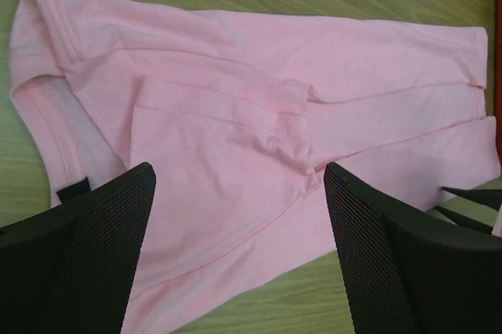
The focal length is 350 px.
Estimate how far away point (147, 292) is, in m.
0.261
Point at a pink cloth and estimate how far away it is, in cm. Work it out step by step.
Pixel: (238, 104)
Opposite edges: (237, 293), (263, 14)
Span in the image = √((263 − 237)² + (293 − 14)²) = 280 px
True span ≈ 25.8 cm
Depth = focal length × true span / span in the image = 350 × 25.8 / 280 = 32.2 cm
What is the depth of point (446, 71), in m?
0.494
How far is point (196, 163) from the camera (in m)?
0.291
